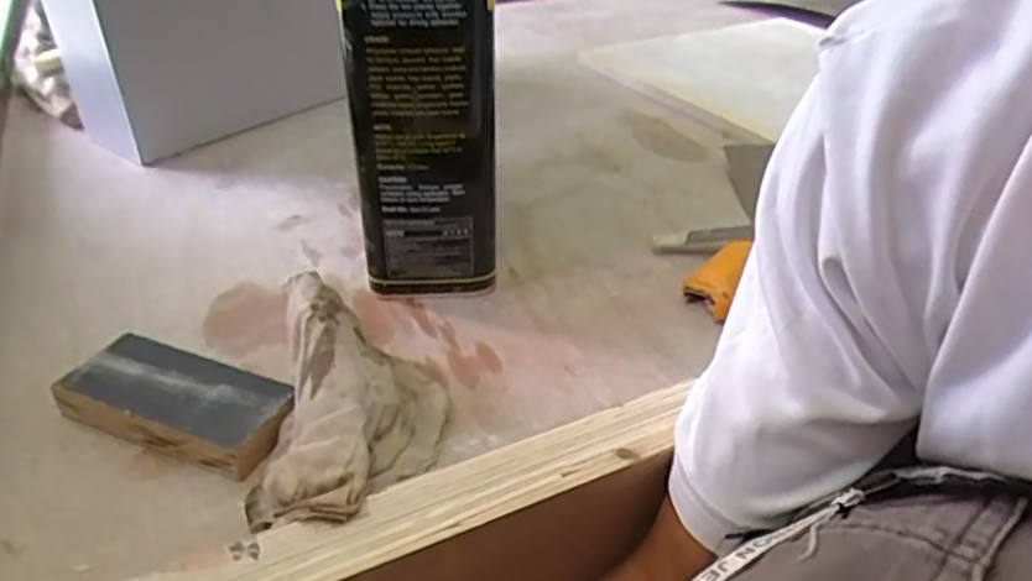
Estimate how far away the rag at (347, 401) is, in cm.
37.7
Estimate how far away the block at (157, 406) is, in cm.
40.9
